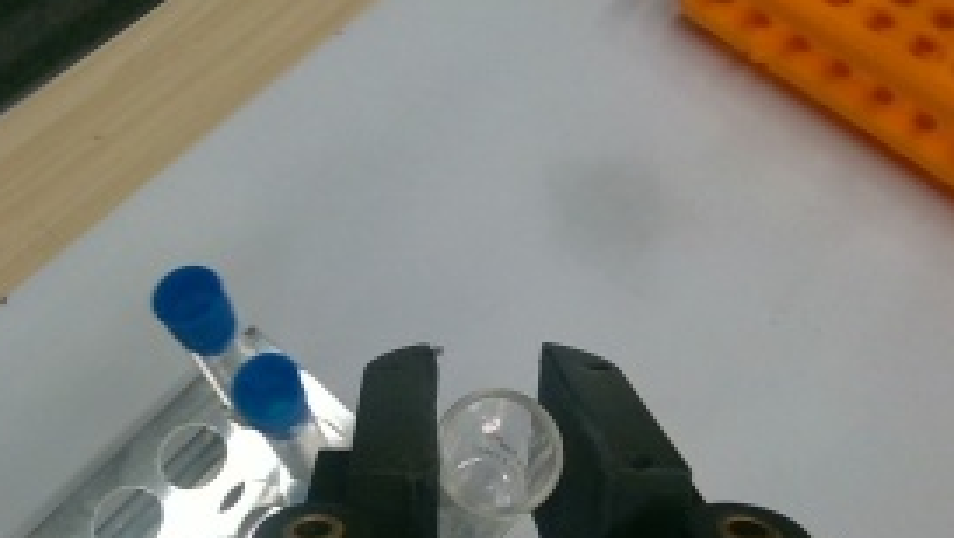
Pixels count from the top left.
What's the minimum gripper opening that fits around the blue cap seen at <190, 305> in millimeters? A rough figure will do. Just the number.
19

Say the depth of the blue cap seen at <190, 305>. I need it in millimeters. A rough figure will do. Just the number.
169

